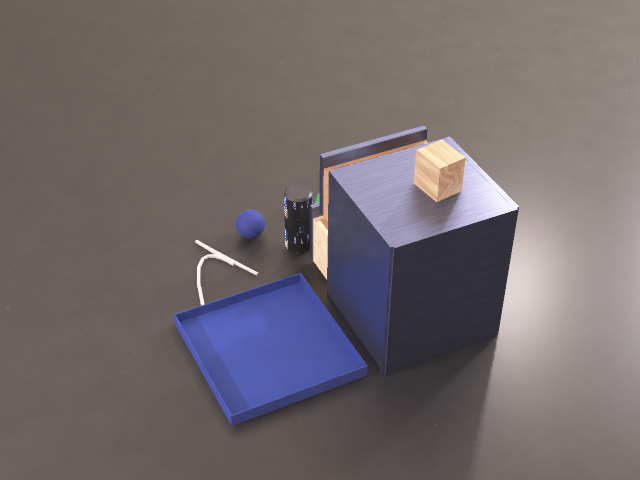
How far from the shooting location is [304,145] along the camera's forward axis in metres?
2.349

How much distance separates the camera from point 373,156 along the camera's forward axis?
1889 millimetres

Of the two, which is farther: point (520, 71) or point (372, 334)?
point (520, 71)

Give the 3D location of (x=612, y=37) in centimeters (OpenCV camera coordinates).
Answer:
(73.7, -51.0, 271.3)

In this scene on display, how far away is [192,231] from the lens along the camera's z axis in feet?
6.972

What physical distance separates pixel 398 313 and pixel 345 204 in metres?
0.198

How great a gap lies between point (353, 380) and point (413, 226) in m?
0.309

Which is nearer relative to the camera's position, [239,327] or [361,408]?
[361,408]

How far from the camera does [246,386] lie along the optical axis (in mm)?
1814

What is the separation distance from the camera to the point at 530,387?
1.821 metres

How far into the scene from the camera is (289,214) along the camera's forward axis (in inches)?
79.36

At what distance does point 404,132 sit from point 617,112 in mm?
772

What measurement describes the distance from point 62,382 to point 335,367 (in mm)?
463

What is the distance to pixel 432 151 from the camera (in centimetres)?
172.6

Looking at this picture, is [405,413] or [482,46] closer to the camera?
[405,413]

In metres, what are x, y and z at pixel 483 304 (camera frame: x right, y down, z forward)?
(0.279, 0.110, 1.836)

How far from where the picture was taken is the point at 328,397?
180.0cm
